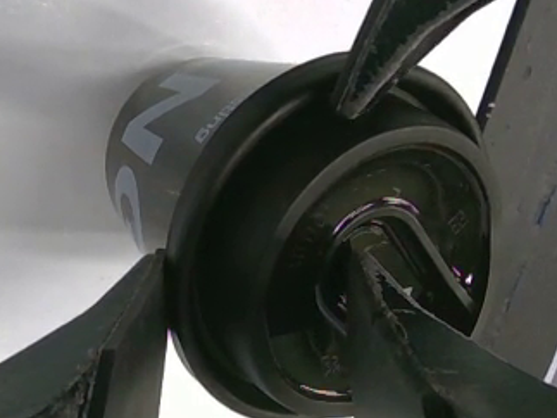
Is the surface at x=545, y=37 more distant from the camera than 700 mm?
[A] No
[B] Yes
A
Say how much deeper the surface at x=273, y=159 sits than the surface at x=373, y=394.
23 mm
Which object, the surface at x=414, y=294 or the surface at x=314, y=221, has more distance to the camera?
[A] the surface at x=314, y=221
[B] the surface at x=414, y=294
B
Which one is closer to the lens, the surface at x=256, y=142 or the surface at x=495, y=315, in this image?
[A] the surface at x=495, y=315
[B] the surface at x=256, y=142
B
